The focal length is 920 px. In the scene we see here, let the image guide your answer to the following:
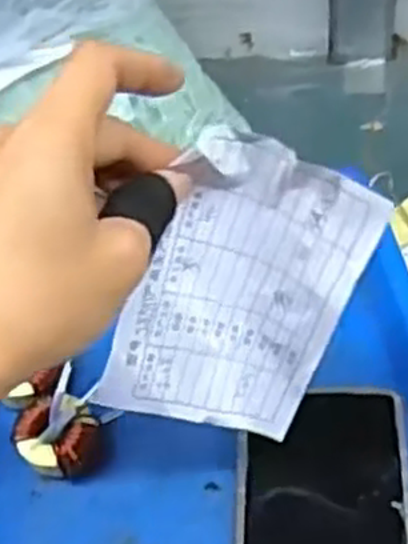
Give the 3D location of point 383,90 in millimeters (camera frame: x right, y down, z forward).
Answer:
(122, -122, 629)

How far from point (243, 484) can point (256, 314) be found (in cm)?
9.0

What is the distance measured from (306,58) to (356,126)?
0.080m

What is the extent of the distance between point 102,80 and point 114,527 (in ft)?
0.720

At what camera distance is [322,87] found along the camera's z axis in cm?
64.2

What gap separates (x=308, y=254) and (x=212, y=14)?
1.029 ft

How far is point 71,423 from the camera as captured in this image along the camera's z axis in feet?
1.467

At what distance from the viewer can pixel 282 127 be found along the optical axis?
24.10 inches

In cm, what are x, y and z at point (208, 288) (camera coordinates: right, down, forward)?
(0.2, 0.7, 38.4)

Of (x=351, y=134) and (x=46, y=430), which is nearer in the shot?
(x=46, y=430)

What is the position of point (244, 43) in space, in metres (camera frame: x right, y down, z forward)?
(0.029, -0.158, 0.655)

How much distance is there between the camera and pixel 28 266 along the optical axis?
0.287 meters

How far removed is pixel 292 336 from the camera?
0.390 meters

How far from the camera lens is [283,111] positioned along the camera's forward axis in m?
0.626

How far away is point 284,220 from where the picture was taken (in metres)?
0.374

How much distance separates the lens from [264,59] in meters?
0.661

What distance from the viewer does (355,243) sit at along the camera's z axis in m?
0.360

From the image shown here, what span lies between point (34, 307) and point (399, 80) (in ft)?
1.363

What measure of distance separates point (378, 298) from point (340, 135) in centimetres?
15.8
